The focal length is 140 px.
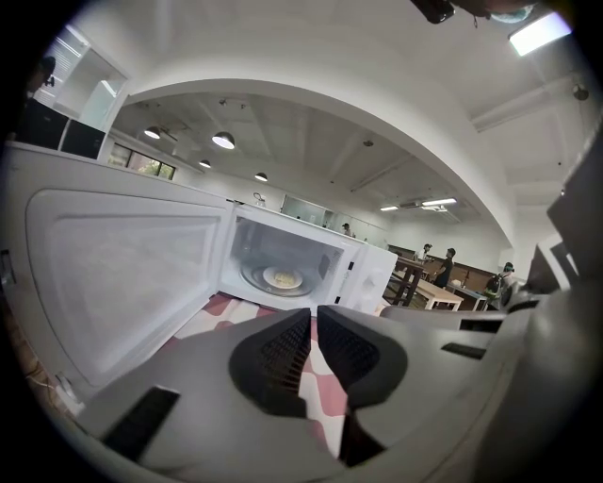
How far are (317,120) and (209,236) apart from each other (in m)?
2.83

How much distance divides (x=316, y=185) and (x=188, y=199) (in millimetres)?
4344

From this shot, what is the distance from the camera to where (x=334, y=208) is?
4.26m

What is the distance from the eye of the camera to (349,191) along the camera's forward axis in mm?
4285

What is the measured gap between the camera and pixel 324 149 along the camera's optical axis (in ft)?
9.39

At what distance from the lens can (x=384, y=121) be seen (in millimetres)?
981

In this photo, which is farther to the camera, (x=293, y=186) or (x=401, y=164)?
(x=293, y=186)

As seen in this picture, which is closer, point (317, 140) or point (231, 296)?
point (231, 296)

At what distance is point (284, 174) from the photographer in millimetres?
4046

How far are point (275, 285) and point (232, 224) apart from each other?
0.20 m

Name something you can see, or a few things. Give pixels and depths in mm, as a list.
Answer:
- plate (283, 277): 444 mm

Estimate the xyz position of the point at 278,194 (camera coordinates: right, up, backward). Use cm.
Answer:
(-85.9, 132.2, -408.4)

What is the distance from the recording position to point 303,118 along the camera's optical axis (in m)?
2.12

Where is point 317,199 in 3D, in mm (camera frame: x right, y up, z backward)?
(325, 1201, -4208)

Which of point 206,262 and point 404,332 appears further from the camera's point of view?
point 206,262

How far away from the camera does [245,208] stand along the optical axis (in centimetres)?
31.0

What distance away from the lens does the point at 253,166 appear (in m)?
3.92

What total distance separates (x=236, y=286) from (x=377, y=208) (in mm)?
4889
